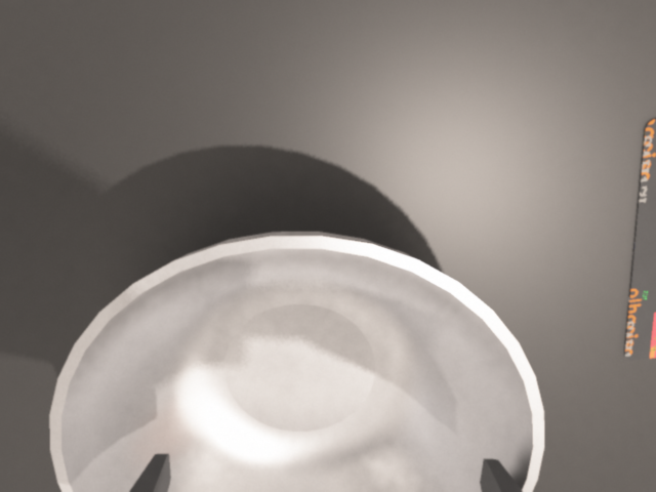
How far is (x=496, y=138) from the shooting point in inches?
6.38

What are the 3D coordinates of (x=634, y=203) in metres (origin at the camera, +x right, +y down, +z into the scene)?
(0.098, -0.014, 0.172)

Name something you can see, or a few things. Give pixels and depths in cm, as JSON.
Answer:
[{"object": "bowl", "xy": [296, 376], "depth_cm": 18.6}]

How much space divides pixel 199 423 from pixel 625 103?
0.173m

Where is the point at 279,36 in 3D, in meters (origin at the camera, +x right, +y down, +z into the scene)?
(-0.014, -0.059, 0.149)

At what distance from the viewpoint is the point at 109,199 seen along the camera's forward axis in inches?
6.45

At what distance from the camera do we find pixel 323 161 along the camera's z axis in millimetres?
162

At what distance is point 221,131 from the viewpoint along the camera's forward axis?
15.8cm

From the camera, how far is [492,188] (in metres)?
0.168

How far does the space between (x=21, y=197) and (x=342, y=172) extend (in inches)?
4.00

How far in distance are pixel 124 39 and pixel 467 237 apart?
12.0cm

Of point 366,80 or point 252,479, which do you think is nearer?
point 366,80

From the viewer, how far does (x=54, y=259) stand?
0.171 m

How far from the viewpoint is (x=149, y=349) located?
6.43 inches

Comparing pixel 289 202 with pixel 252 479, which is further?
pixel 252 479

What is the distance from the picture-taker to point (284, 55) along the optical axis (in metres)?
0.151

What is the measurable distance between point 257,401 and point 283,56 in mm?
118
